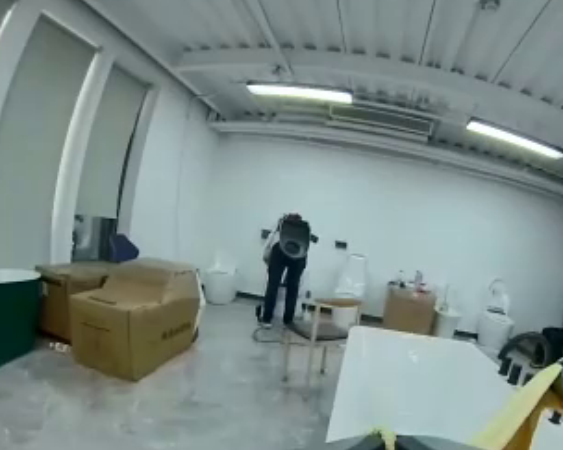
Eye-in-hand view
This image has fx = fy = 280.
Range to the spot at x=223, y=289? 13.9 ft
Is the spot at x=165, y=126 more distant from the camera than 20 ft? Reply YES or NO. NO
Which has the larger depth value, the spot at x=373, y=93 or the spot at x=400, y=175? the spot at x=400, y=175
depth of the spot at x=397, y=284 11.9 ft
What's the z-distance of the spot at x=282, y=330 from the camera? 10.3 ft
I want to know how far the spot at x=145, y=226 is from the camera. 12.5 ft
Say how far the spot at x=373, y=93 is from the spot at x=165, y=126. 8.7 ft
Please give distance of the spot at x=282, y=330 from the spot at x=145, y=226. 7.3 ft
